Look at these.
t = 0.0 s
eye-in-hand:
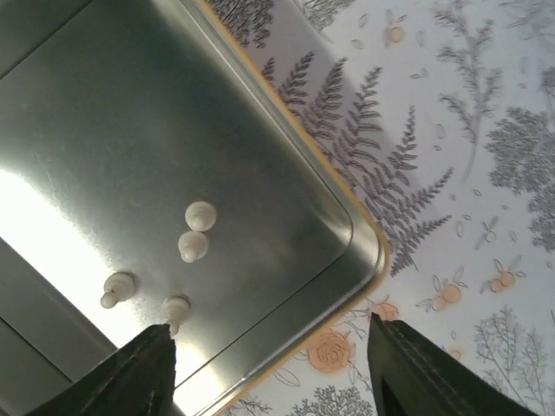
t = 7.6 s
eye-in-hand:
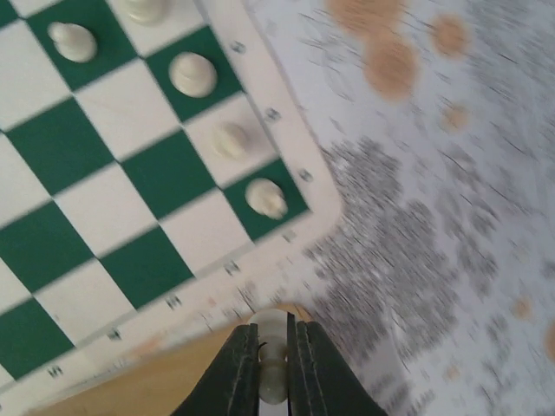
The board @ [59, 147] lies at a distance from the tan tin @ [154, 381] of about 14 cm.
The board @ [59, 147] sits 18 cm from the camera.
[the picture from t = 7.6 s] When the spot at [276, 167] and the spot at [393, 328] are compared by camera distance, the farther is the spot at [393, 328].
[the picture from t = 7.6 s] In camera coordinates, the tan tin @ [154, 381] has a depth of 21 cm.
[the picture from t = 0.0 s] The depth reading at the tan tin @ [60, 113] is 18 cm.
